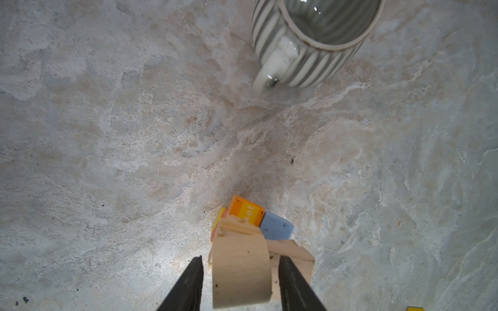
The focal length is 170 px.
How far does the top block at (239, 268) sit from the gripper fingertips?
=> About 0.5 centimeters.
